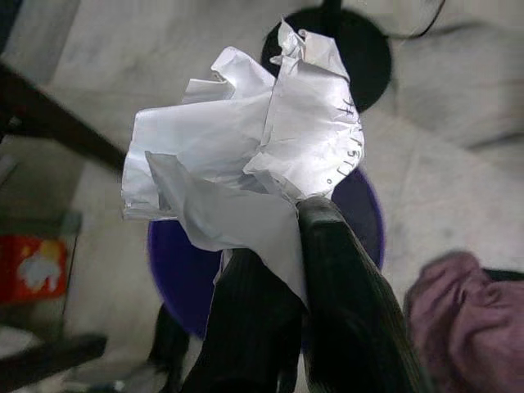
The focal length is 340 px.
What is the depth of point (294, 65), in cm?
10.9
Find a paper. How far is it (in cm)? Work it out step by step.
Position in the image: (223, 163)
Opposite edges: (154, 109), (340, 179)
Apparent size = √((340 − 154)² + (179 − 109)²) = 199 px
True size ≈ 7.3 cm
Distance from the camera = focal length × true size / apparent size = 340 × 7.3 / 199 = 12.5 cm
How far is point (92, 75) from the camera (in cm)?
81.8
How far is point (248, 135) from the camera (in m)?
0.111
